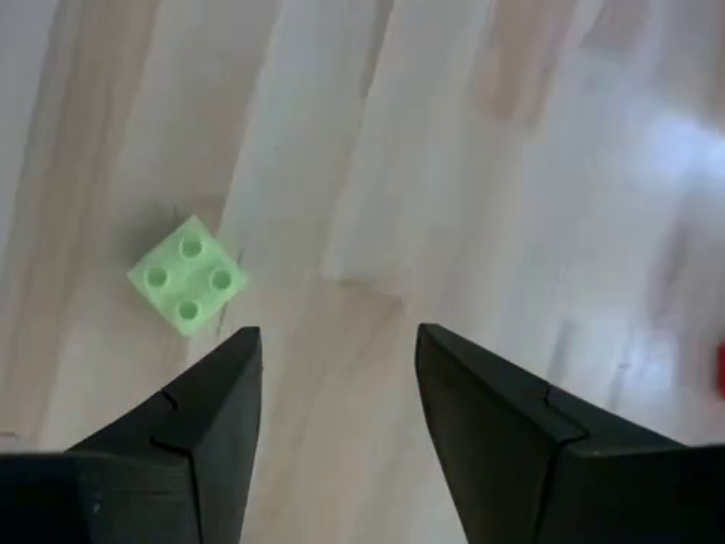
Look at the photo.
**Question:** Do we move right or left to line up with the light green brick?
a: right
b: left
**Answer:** b

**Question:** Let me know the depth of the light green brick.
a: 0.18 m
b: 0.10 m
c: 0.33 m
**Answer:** a

